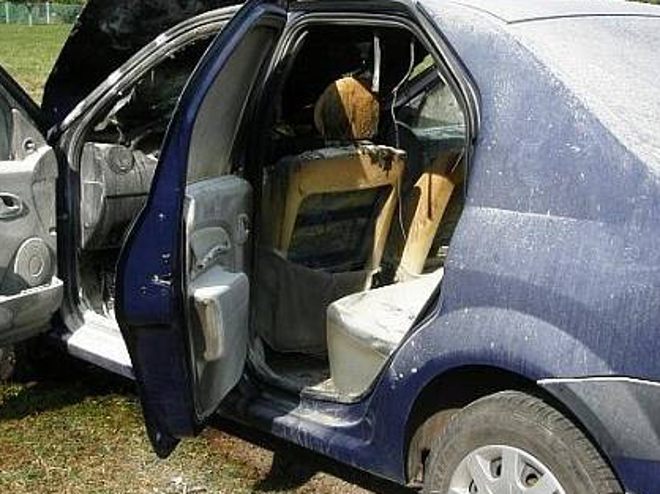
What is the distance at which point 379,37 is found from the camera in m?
5.16

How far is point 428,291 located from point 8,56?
27.3 meters

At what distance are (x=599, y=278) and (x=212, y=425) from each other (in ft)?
7.46

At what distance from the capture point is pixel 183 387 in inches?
140

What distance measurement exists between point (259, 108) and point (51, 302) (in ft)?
3.65

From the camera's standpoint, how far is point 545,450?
291cm

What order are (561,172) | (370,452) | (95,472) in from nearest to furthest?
(561,172), (370,452), (95,472)

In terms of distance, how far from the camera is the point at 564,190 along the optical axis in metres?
2.91

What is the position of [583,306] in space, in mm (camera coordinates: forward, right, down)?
(2799, 622, 148)

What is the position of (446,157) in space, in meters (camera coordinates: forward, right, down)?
(4.50, 0.45, -0.35)

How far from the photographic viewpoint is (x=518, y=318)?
2939 millimetres

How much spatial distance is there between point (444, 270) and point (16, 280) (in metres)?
1.86

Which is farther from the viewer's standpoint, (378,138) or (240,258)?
(378,138)

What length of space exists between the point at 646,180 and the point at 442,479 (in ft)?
3.37

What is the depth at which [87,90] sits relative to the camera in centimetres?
471

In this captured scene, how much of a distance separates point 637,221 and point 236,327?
1.47 metres

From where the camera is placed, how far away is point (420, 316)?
10.7 ft

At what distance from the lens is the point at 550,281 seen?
2.87 m

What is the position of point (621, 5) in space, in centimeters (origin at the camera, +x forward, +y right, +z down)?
(385, 99, -82)

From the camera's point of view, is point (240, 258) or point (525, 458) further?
point (240, 258)

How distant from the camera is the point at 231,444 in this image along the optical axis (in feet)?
14.7

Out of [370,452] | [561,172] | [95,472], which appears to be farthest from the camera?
[95,472]

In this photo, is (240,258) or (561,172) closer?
(561,172)
